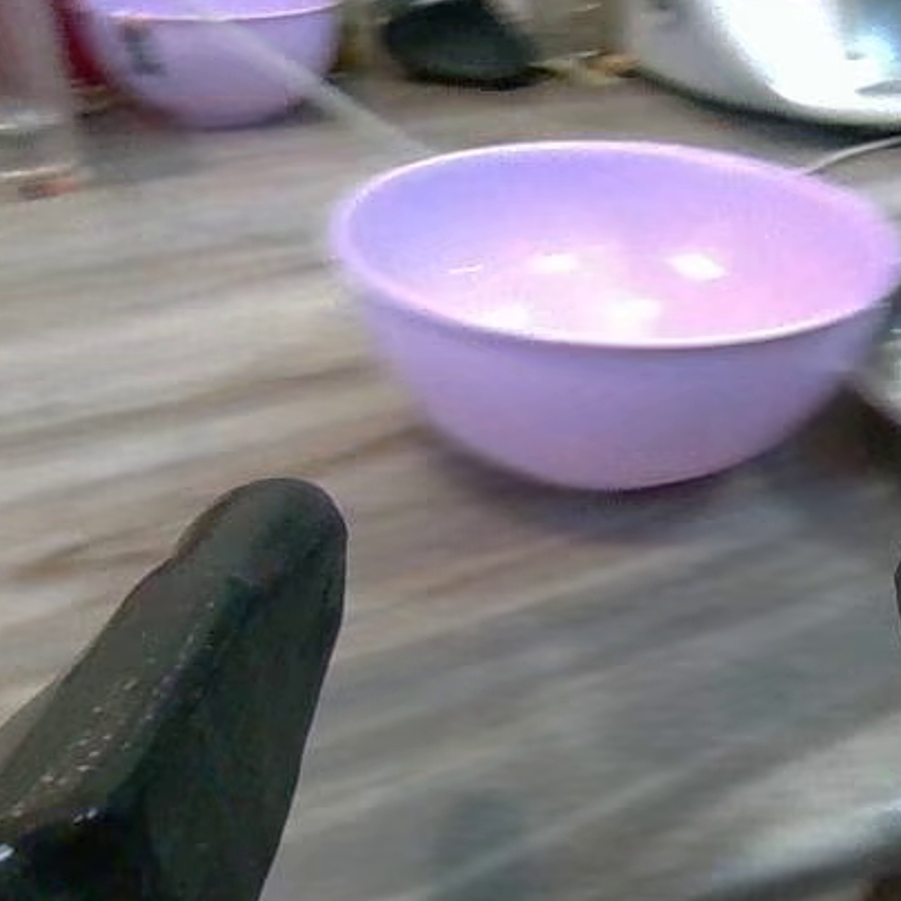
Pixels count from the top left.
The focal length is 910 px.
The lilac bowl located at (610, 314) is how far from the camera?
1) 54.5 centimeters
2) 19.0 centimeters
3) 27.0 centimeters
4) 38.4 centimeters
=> 3
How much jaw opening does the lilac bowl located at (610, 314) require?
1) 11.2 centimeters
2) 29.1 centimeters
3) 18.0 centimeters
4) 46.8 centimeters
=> 1
